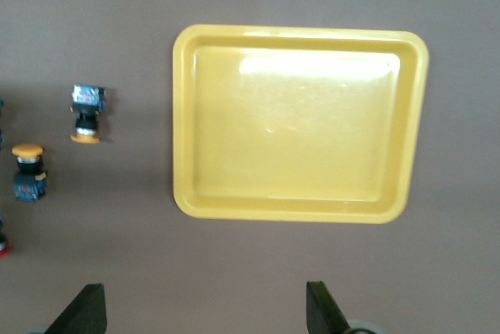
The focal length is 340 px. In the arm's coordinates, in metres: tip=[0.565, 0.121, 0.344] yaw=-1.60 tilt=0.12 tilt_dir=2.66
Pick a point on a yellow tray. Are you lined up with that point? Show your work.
Yellow tray: pixel (296, 120)
Going straight down, the gripper lands at: (230, 152)
Gap right in the image ~ 0.094 m
Gap up in the image ~ 0.046 m
Image right, in the arm's axes = (cos(yaw), sin(yaw)) = (cos(-1.60), sin(-1.60)) = (-0.029, -1.000)
Image up, in the arm's axes = (-sin(yaw), cos(yaw)) = (1.000, -0.029)
Move = gap right * image right + gap up * image up = 0.094 * (-0.029, -1.000) + 0.046 * (1.000, -0.029) = (0.043, -0.095) m
Target = tip + move = (0.565, 0.121) + (0.043, -0.095) = (0.608, 0.026) m
Distance to move = sqrt(0.043**2 + (-0.095)**2) = 0.104 m
Lined up (within 0.02 m)? 0.104 >= 0.02, so no
